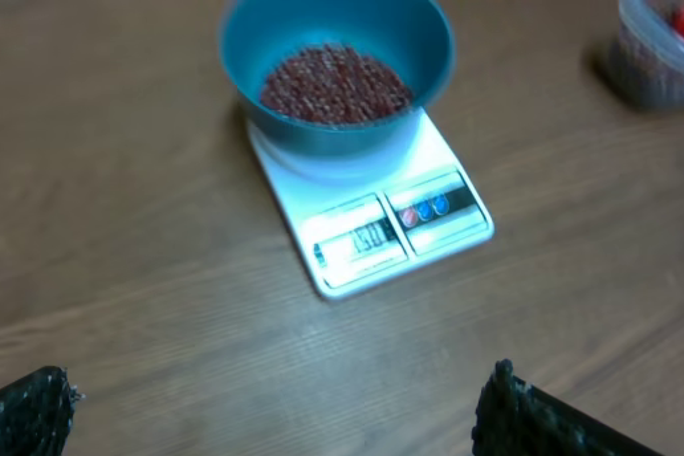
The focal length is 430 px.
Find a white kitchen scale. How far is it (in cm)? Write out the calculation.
Position in the image: (383, 210)
Edge pixels: (286, 214), (450, 150)
Size in pixels = sqrt((450 - 286)^2 + (214 - 150)^2) = 176 px
Physical size: about 15.1 cm
Distance from the camera = focal length * physical size / size in pixels = 430 * 15.1 / 176 = 36.9 cm
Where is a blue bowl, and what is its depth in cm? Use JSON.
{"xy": [395, 31], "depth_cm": 35.7}
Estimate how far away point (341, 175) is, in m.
0.337
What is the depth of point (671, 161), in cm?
38.4
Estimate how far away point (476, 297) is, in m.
0.332
